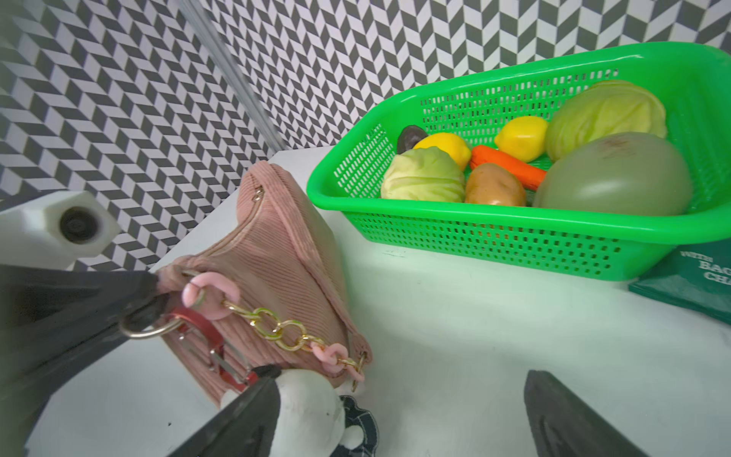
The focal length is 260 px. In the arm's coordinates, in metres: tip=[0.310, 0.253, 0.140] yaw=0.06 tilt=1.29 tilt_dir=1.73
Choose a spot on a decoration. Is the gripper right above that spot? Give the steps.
Decoration: at (312, 411)
Going straight down, the gripper lands at: (440, 450)
Offset right in the picture ≈ -0.049 m
Offset up in the picture ≈ 0.002 m
Picture right, in the arm's axes = (cos(yaw), sin(yaw)) = (cos(0.06), sin(0.06)) = (0.998, 0.060)
Picture up, in the arm's axes = (-sin(yaw), cos(yaw)) = (-0.060, 0.998)
Move = offset right × picture right + offset up × picture up = -0.049 × (0.998, 0.060) + 0.002 × (-0.060, 0.998) = (-0.049, -0.001) m
Target = tip + move = (0.310, 0.253) + (-0.049, -0.001) = (0.261, 0.252) m
Distance to move = √((-0.049)² + (-0.001)²) = 0.049 m
Lined up (within 0.02 m)? 0.049 ≥ 0.02, so no
